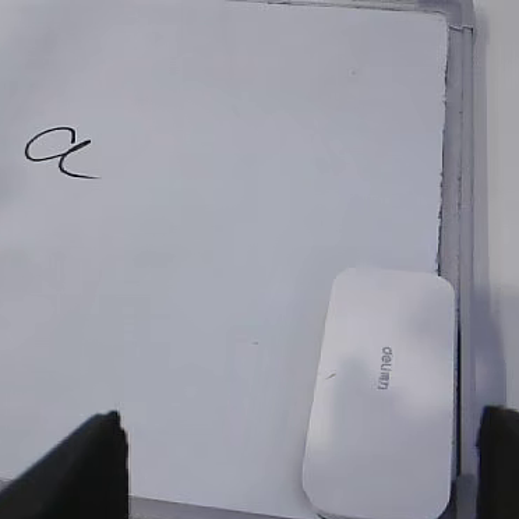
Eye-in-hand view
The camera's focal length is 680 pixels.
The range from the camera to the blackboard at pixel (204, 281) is 15.3in.
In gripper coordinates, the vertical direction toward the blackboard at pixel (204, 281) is down.
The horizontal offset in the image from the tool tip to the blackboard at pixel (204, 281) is 1.9in to the left.
